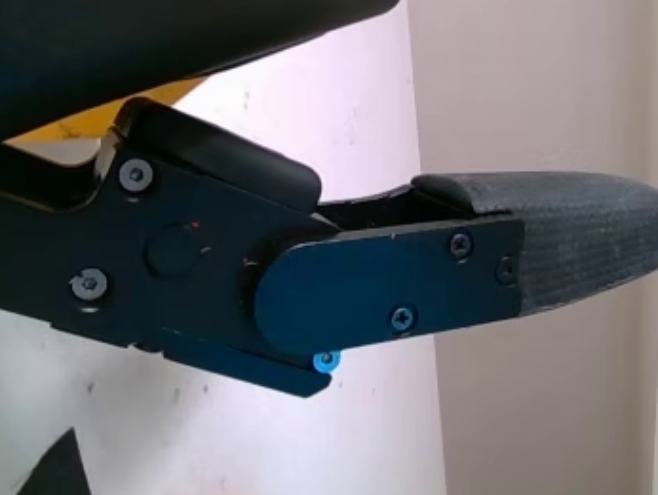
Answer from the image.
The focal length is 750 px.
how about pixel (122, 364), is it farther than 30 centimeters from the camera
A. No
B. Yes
A.
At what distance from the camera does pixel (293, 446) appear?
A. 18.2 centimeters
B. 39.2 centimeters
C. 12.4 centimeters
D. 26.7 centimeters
B.
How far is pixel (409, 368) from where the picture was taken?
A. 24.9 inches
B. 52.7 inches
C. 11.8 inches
A.
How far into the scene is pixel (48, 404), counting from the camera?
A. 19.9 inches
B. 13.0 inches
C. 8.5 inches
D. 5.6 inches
C.
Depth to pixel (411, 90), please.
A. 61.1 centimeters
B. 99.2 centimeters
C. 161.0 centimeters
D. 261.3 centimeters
A.
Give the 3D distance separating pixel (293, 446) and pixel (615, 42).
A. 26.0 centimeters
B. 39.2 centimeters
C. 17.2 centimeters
B.
